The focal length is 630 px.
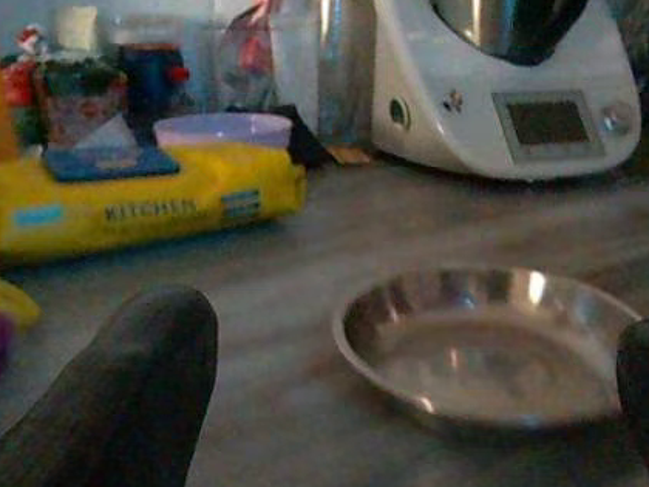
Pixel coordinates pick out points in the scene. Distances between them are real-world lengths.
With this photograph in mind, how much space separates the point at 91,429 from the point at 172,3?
760 millimetres

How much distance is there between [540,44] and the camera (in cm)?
66.3

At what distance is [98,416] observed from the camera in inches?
2.59

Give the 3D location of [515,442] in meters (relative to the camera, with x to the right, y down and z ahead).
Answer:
(0.081, 0.085, 0.253)

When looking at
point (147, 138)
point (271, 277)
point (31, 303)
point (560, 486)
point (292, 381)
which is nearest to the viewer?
point (560, 486)

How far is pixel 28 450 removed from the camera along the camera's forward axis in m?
0.062

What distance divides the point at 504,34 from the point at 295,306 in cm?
43.9

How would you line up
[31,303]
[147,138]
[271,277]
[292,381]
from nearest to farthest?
[292,381], [31,303], [271,277], [147,138]

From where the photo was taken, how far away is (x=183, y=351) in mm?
85

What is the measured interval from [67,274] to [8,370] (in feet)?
0.395

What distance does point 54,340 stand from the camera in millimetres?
349

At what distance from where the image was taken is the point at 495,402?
10.78 inches

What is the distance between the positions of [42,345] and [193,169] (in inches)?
7.51

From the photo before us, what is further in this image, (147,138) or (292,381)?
(147,138)

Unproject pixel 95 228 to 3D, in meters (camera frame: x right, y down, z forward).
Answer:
(-0.152, -0.009, 0.429)

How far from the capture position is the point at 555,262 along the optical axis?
0.447m

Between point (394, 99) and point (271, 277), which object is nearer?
point (271, 277)

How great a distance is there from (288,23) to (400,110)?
0.173 metres

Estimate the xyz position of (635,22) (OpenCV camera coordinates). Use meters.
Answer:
(0.461, -0.327, 0.902)

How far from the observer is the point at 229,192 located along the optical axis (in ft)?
1.555

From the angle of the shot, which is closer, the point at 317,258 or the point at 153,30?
the point at 317,258

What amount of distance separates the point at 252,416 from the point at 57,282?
210mm

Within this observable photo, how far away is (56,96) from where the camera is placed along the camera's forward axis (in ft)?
1.947
